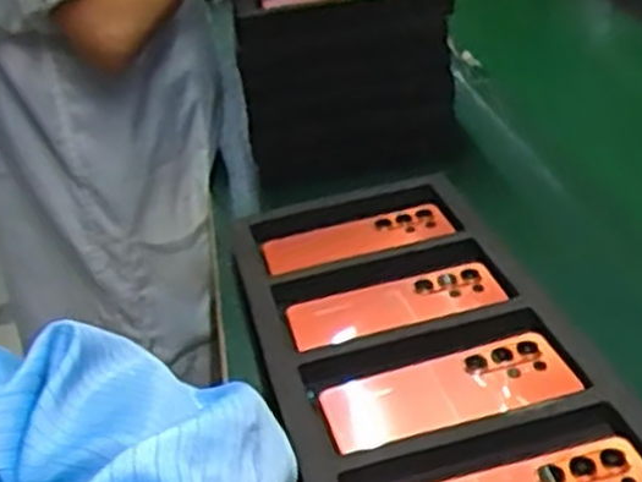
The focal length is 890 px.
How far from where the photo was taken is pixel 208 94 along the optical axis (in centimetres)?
97.5

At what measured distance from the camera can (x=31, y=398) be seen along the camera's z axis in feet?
0.877

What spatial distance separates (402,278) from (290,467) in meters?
0.457

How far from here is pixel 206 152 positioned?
943mm

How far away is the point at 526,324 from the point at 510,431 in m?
0.113

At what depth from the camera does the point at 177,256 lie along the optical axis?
950 mm

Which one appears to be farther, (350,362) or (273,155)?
(273,155)

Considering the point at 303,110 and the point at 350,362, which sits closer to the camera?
the point at 350,362

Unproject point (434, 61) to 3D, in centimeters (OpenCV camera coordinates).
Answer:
(11.5, -18.1, 89.4)

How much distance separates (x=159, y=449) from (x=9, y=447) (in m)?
0.058

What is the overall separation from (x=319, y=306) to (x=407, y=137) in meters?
0.247

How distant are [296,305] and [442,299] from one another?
11.7 centimetres

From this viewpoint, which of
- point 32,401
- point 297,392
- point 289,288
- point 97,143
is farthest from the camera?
point 97,143

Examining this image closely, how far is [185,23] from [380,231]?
287mm

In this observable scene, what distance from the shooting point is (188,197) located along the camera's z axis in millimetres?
946

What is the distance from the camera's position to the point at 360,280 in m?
0.737

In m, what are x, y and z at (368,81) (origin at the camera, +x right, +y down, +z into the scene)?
(0.047, -0.159, 0.881)

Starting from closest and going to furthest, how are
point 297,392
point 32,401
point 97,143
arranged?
point 32,401 → point 297,392 → point 97,143

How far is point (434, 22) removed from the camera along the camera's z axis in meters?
0.897

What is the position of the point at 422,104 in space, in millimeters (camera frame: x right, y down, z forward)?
(102, -137, 886)

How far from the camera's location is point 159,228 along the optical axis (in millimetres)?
933

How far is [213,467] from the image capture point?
233 millimetres

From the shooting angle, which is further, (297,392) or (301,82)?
(301,82)
